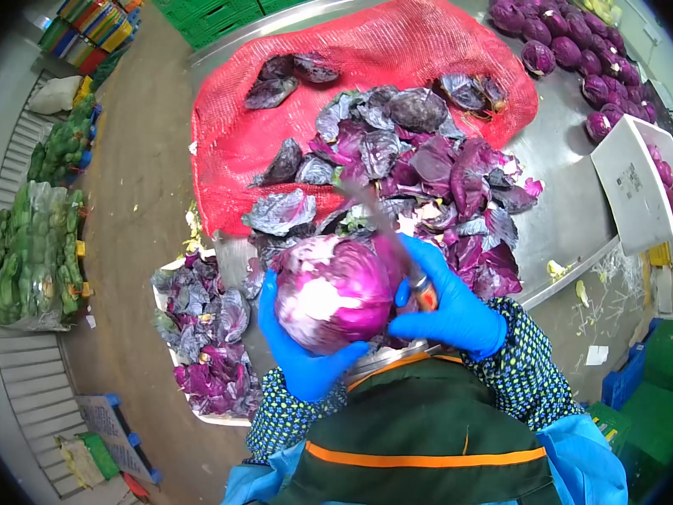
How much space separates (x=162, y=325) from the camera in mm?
667

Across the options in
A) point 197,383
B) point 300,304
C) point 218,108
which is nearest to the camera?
point 300,304

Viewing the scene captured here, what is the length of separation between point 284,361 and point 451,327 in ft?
0.543

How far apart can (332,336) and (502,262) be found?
1.279 feet

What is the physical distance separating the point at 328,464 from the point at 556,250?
2.071 feet

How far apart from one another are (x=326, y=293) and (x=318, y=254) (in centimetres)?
3.3

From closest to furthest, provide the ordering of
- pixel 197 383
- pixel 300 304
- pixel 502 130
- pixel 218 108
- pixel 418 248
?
pixel 300 304 < pixel 418 248 < pixel 502 130 < pixel 218 108 < pixel 197 383

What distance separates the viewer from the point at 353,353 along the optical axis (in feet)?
0.712

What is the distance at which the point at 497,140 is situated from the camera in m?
0.434

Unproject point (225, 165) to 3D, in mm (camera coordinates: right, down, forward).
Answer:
(-261, -204, 542)

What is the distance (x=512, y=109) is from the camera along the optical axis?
1.270 ft

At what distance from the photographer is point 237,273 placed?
544 millimetres

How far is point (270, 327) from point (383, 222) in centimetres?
25.6

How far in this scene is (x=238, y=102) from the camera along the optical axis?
0.481m

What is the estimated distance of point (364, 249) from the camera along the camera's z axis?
0.773 ft

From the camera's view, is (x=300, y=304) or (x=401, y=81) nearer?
(x=300, y=304)

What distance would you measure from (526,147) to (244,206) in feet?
2.196

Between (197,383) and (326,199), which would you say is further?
(197,383)

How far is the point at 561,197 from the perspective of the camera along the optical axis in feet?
1.460

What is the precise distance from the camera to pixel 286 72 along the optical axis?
1.726 feet

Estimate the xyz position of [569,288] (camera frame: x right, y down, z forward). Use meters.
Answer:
(1.425, 0.227, 1.083)

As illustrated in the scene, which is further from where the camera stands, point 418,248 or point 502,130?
point 502,130

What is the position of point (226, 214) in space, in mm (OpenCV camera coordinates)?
(-216, -75, 471)
